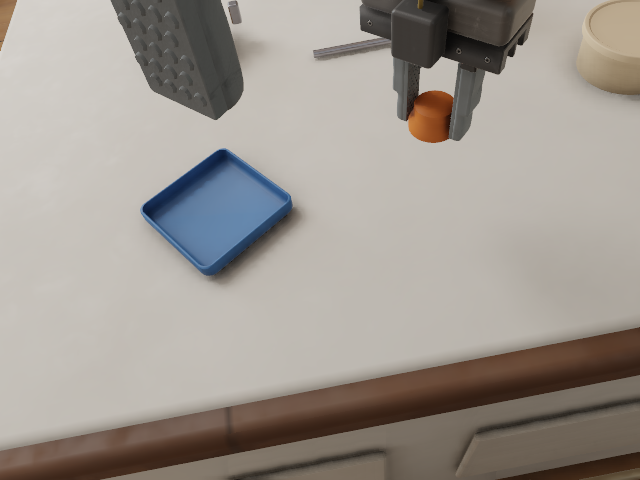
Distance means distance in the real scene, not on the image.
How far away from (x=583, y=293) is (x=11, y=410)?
51.4cm

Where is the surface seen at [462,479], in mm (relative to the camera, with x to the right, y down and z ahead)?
(271, 455, 999)

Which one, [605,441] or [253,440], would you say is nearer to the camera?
[253,440]

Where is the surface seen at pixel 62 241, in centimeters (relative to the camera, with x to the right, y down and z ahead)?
(-27.6, 0.2, 56.3)

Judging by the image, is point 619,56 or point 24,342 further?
point 619,56

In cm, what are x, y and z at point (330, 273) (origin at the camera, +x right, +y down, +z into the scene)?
(1.0, 3.2, 50.6)

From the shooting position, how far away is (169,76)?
10.1cm

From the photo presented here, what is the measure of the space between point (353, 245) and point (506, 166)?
0.621ft

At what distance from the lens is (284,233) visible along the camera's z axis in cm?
53.9

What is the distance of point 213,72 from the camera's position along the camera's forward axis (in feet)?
0.320

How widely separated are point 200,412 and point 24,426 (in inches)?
5.99

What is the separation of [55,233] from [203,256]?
0.177 m

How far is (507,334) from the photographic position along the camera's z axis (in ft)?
1.483

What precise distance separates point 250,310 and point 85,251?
199 mm

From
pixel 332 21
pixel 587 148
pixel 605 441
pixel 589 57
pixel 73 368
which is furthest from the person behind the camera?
pixel 605 441

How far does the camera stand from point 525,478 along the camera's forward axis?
1083 millimetres

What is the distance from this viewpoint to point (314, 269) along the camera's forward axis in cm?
51.0

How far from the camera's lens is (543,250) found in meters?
0.496

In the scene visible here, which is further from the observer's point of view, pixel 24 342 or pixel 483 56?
pixel 24 342

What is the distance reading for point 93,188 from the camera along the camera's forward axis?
604mm

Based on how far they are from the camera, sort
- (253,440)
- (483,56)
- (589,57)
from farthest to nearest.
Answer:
(589,57), (253,440), (483,56)

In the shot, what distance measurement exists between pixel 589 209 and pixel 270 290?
1.058 feet

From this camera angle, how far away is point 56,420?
450 millimetres
